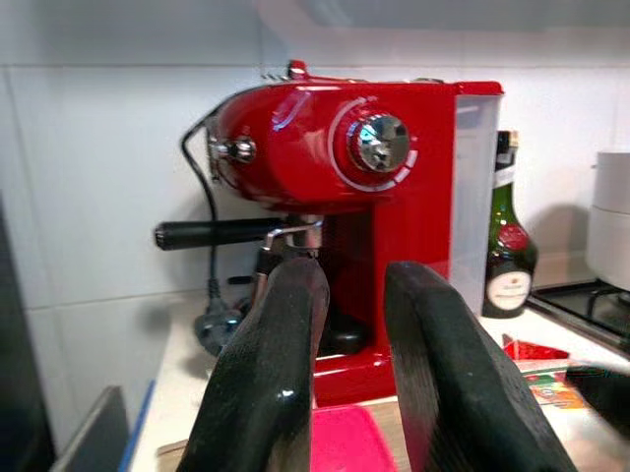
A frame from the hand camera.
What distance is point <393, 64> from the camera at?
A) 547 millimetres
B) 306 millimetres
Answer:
A) 547 millimetres
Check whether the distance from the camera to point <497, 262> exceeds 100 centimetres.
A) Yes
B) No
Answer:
B) No
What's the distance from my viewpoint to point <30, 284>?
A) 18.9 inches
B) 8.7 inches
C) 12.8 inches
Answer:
A) 18.9 inches
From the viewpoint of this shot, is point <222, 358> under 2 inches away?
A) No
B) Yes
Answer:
A) No
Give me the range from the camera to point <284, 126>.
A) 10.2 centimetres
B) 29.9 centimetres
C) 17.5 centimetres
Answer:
B) 29.9 centimetres
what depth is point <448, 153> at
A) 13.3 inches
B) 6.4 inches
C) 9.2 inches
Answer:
A) 13.3 inches
